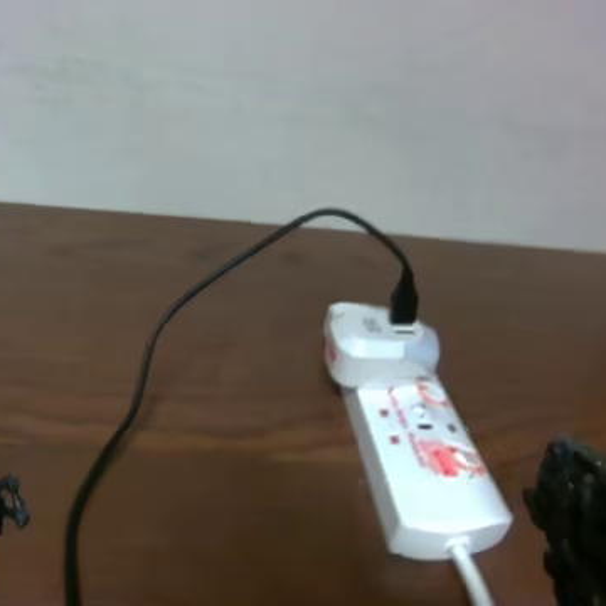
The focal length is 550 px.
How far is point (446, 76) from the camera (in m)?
0.55
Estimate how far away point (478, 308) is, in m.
0.51
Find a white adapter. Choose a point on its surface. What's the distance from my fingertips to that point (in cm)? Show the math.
Where the fingertips would meet: at (244, 500), depth ≈ 9.5 cm
White adapter: at (440, 504), depth ≈ 27.8 cm
Forward = object depth - fingertip depth = 27.8 - 9.5 = 18.3 cm
Right of the fingertips ≈ 10.0 cm
Down from the fingertips ≈ 7.0 cm
Straight-line distance = √(forward² + right² + down²) = √(18.3² + 10.0² + 7.0²) = 22.0 cm
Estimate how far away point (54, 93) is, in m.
0.55
